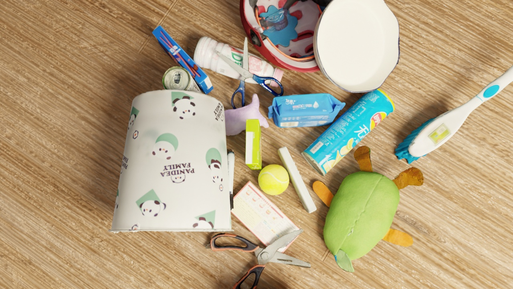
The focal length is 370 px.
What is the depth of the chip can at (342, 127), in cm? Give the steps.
Edges: (311, 165), (387, 94)
True size across the line of sight ≈ 22.3 cm
Apparent size = √((387 - 311)² + (165 - 94)²) = 104 px
Depth = focal length × true size / apparent size = 370 × 22.3 / 104 = 79.3 cm
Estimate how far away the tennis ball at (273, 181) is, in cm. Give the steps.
Edges: (257, 179), (289, 179)
True size across the line of sight ≈ 6.7 cm
Apparent size = 289 - 257 = 32 px
Depth = focal length × true size / apparent size = 370 × 6.7 / 32 = 77.5 cm
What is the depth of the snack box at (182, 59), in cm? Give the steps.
Edges: (155, 29), (211, 90)
True size across the line of sight ≈ 18.3 cm
Apparent size = √((211 - 155)² + (90 - 29)²) = 83 px
Depth = focal length × true size / apparent size = 370 × 18.3 / 83 = 81.6 cm
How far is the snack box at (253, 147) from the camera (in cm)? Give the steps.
Edges: (253, 119), (253, 170)
True size across the line of sight ≈ 10.3 cm
Apparent size = 170 - 119 = 51 px
Depth = focal length × true size / apparent size = 370 × 10.3 / 51 = 74.7 cm
